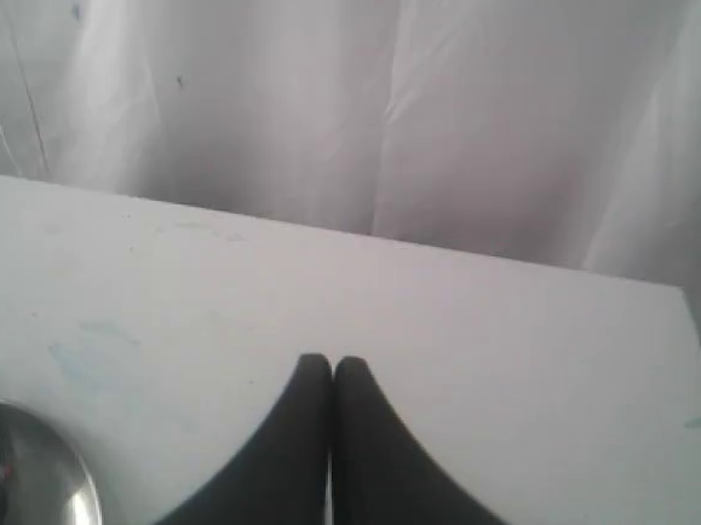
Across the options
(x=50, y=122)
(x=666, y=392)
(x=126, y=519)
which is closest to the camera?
(x=126, y=519)

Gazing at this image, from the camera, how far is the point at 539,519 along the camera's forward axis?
427 millimetres

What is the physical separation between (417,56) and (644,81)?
0.19 m

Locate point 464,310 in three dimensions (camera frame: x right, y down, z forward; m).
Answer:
(0.106, 0.044, 0.560)

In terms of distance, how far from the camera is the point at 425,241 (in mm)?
693

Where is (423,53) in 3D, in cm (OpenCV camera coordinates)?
(6.4, -18.4, 52.1)

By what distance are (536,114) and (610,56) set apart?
7.8 cm

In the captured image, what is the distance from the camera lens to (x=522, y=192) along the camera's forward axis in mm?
618

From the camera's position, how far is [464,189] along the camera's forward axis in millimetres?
630

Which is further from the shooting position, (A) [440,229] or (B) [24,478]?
(A) [440,229]

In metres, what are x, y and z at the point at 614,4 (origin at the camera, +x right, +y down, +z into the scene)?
(0.203, -0.199, 0.462)

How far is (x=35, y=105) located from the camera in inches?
24.66

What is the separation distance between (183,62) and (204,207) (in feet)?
0.61

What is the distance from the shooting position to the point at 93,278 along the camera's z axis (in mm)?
558

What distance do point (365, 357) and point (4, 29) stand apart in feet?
1.54

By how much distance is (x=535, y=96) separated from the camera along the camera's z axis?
1.749 ft

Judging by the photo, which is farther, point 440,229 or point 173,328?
point 440,229

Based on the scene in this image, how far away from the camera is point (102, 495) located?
41.4cm

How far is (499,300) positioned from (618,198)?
6.10 inches

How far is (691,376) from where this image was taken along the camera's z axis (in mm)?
521

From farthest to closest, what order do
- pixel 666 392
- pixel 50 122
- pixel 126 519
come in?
pixel 50 122
pixel 666 392
pixel 126 519

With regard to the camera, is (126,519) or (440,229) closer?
(126,519)

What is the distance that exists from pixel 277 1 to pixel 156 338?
309mm
